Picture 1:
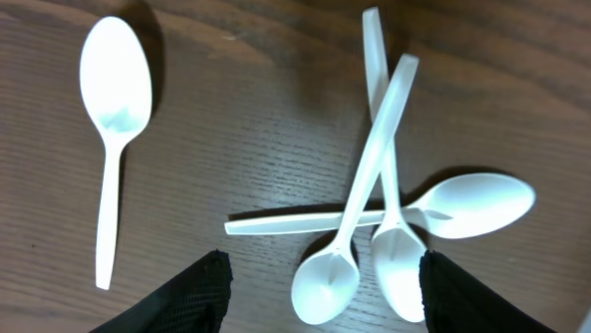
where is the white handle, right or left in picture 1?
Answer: Left.
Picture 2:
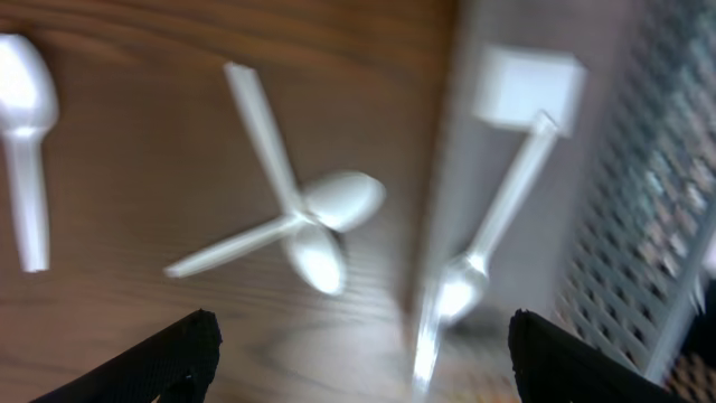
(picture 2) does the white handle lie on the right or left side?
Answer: Left.
